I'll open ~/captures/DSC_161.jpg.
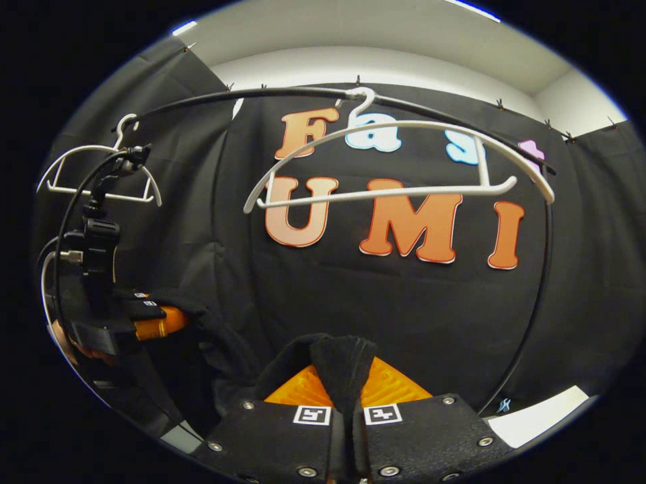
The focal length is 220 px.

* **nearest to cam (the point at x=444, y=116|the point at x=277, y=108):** The point at x=444, y=116
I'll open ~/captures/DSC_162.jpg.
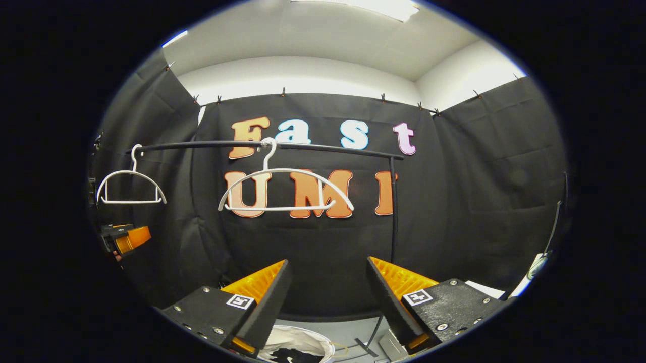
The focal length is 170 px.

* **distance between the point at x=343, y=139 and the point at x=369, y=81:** 144.0cm
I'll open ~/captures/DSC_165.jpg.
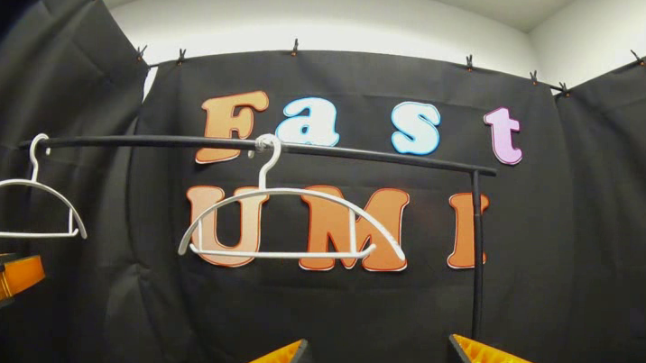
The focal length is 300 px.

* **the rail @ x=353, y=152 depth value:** 47.2cm
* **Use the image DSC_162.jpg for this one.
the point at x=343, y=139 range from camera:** 100.2cm
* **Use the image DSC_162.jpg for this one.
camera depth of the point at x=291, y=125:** 100.6cm
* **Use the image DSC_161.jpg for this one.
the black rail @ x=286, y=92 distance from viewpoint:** 24.4cm
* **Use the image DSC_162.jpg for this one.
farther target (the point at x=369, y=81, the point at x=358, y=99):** The point at x=369, y=81
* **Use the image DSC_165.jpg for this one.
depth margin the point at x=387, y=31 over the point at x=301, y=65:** 56.7cm
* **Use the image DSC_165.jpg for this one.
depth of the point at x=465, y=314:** 84.1cm
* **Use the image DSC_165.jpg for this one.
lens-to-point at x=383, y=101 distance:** 108.0cm
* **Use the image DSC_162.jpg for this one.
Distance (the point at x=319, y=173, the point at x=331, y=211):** 27.4cm
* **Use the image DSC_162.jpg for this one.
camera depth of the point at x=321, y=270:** 89.3cm
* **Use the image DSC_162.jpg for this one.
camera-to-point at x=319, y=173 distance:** 97.3cm
